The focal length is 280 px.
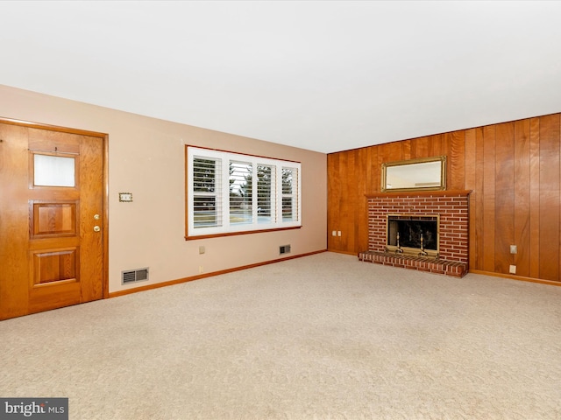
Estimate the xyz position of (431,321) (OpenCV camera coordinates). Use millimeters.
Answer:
(1503, 1111, 2758)

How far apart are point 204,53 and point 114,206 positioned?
7.54 ft

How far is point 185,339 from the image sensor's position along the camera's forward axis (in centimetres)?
242

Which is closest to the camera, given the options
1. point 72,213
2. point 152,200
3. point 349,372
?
point 349,372

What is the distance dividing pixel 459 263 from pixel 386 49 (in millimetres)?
3841

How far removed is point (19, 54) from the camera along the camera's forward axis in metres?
2.27

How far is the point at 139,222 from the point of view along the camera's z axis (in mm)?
3736

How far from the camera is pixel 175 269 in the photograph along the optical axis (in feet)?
13.4

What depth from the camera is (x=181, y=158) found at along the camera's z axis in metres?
4.12

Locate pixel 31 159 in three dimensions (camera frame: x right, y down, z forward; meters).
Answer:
(-2.69, -0.54, 3.00)

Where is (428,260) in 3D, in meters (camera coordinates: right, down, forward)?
(2.58, 0.88, 4.85)

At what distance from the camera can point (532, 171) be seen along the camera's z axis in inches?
161

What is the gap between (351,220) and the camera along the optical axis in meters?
6.23

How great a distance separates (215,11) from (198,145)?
270cm

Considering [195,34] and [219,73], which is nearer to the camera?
[195,34]

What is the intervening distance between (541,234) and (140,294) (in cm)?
565

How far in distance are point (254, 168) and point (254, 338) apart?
10.7 ft

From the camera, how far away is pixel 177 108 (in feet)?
11.5

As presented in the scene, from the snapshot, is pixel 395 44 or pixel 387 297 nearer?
pixel 395 44

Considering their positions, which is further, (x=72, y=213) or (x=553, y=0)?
(x=72, y=213)

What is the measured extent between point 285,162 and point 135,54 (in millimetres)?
3640

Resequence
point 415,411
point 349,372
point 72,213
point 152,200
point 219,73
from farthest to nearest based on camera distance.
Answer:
point 152,200 → point 72,213 → point 219,73 → point 349,372 → point 415,411

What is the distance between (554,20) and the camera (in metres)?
1.86
